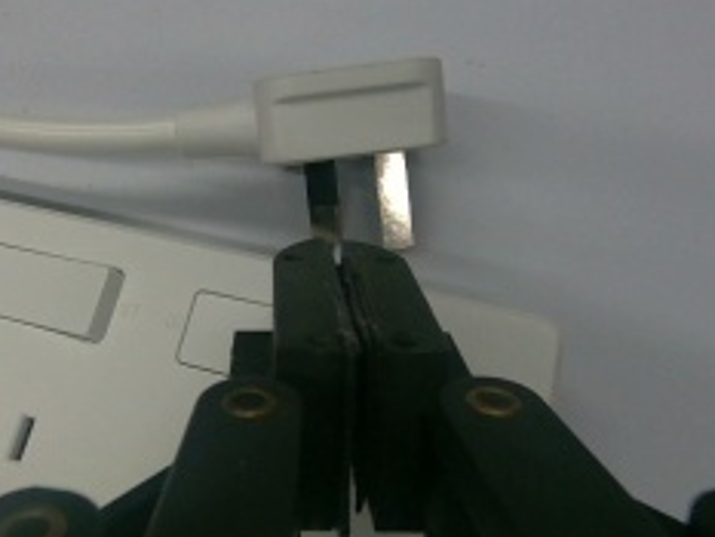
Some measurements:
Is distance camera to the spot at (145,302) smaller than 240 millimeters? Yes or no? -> yes
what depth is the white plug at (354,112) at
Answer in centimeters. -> 12.0 centimeters
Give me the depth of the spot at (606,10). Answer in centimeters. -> 16.5 centimeters
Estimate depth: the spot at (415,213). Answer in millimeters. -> 150 millimeters
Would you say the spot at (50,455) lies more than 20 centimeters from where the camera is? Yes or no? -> no
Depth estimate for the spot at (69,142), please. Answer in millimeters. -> 133 millimeters
